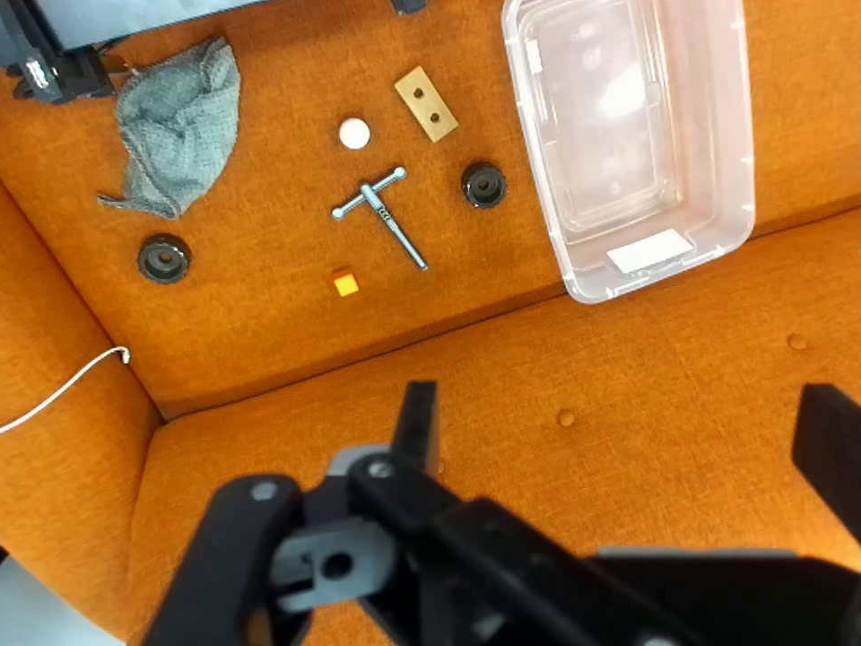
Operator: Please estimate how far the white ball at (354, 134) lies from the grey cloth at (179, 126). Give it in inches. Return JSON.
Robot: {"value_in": 7.7}
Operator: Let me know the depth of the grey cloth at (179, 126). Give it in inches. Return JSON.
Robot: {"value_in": 29.6}
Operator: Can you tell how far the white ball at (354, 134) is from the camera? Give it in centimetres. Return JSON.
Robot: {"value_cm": 80.3}
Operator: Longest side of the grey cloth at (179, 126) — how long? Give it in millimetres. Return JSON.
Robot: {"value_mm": 201}
